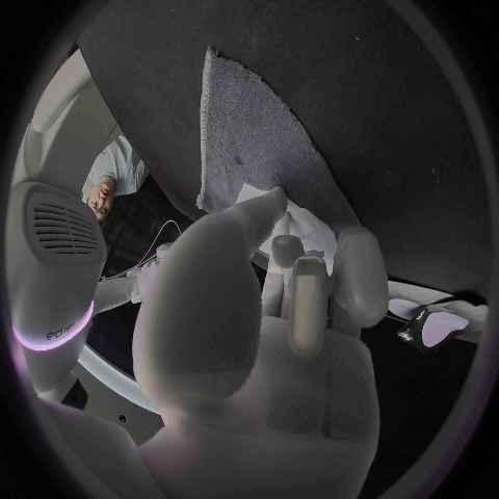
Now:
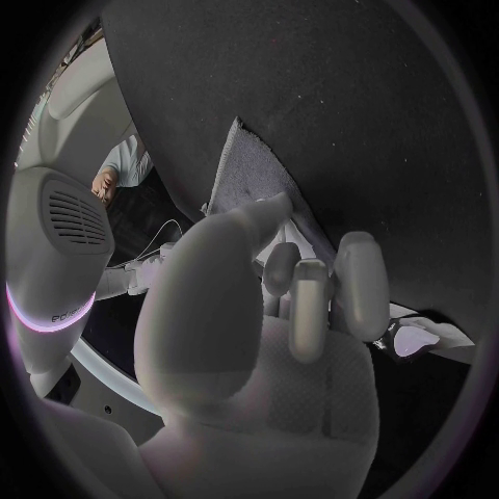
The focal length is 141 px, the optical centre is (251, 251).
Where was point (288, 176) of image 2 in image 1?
[292, 114]
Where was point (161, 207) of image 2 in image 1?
[162, 211]
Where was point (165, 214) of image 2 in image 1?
[167, 217]
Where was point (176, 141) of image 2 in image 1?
[153, 122]
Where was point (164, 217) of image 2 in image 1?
[165, 220]
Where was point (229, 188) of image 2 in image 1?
[217, 164]
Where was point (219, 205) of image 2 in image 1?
[212, 192]
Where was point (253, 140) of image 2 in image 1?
[234, 71]
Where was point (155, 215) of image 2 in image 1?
[157, 220]
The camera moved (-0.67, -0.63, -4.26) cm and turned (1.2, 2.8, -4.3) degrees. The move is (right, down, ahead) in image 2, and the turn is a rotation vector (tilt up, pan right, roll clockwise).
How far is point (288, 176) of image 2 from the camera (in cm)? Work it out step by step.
Match in image 1: (292, 114)
Lens distortion: too large to triangulate
Depth ≈ 10.2 cm
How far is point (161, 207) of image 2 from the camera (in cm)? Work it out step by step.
Match in image 1: (162, 211)
Lens distortion: too large to triangulate
Depth ≈ 114.0 cm
